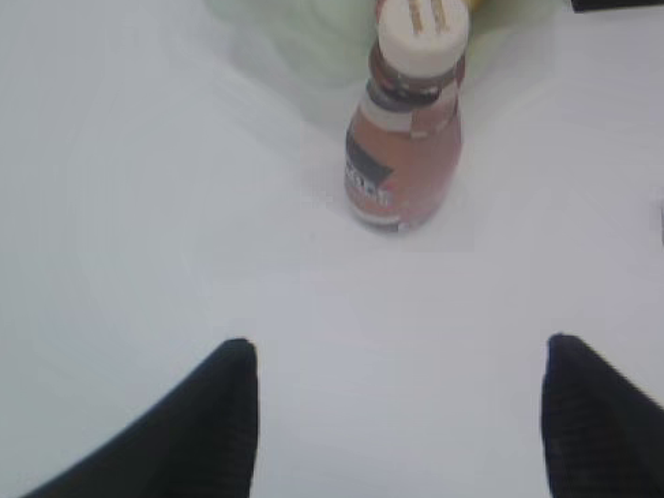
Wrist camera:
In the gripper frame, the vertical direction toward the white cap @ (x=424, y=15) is up.
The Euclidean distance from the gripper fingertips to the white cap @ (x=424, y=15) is 6 inches.
